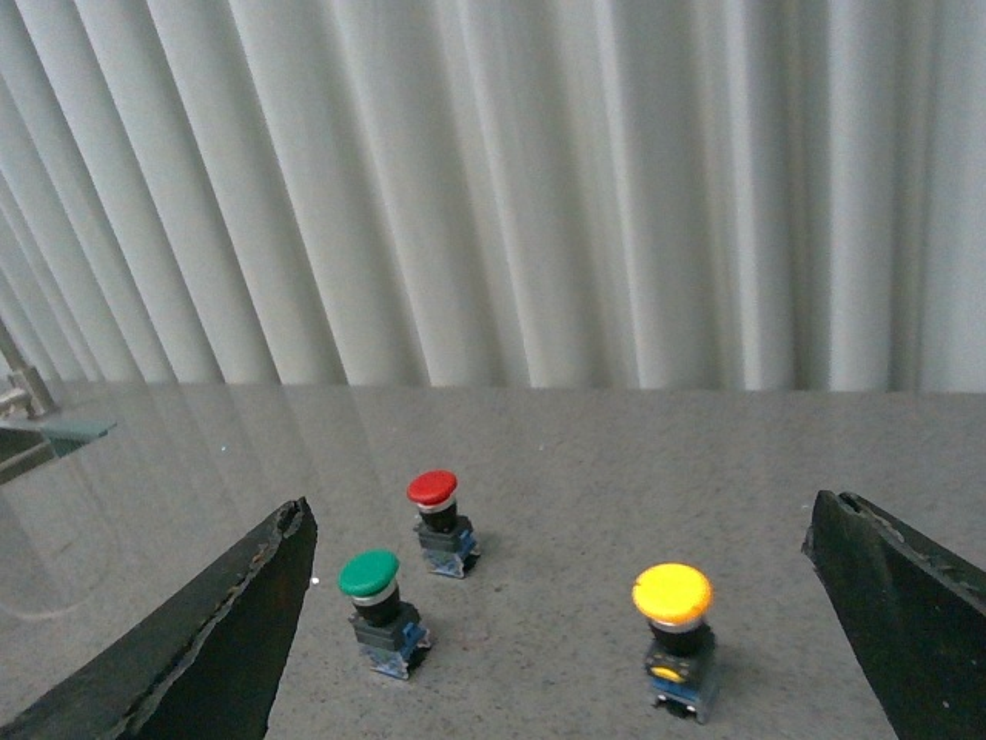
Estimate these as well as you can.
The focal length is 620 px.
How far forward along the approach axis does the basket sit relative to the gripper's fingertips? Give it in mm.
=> I can't spot any basket.
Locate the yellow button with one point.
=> <677, 635>
